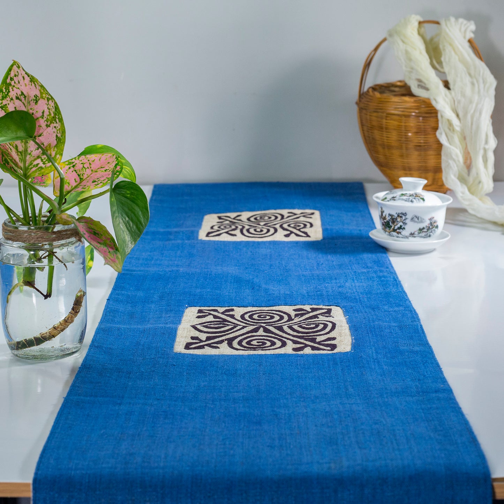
| the gaiwan lid at pixel (411, 193) camera range | 4.1 feet |
| Distance (the gaiwan lid at pixel (411, 193), the plant root in water at pixel (53, 329)) | 1.8 feet |
| viewer distance to the porcelain saucer at pixel (408, 243) | 4.1 feet |
| the wicker basket at pixel (400, 128) depth (from camera) | 4.8 feet |
| the white silk skein at pixel (454, 106) camera range | 4.6 feet |
| distance from camera to the plant root in water at pixel (53, 329) | 3.1 feet |
| the spot at pixel (290, 340) depth value | 3.3 feet |
